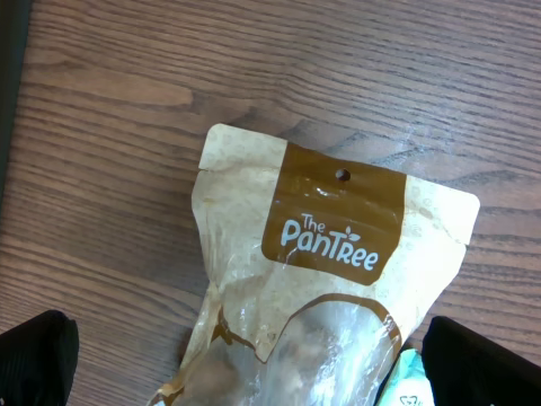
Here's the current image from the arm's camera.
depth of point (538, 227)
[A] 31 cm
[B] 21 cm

B

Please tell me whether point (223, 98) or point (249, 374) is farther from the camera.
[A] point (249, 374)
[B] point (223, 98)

B

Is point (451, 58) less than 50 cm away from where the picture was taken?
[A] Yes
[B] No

A

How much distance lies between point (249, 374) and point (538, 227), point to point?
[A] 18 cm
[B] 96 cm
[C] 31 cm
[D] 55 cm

A

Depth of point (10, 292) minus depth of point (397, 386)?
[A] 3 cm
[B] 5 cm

A

